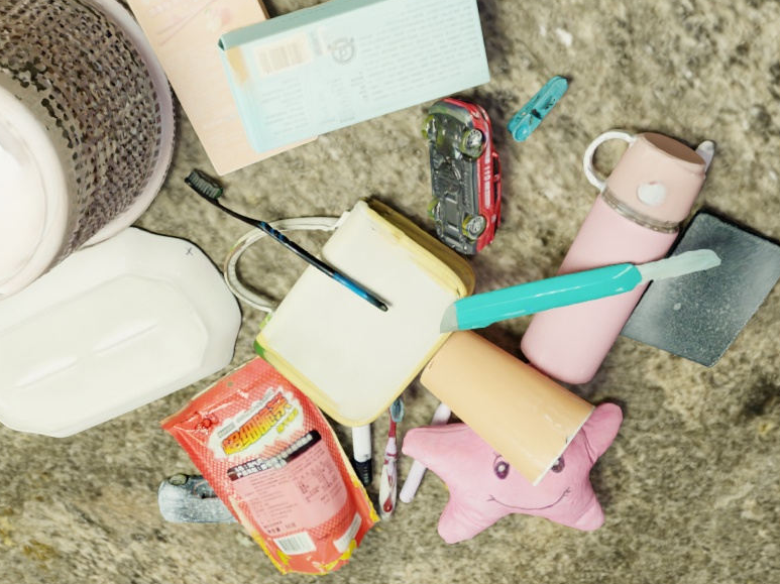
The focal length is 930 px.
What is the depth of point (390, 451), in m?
0.83
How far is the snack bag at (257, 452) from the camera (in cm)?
83.5
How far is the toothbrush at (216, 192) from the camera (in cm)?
71.0
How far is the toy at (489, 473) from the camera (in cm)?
80.6
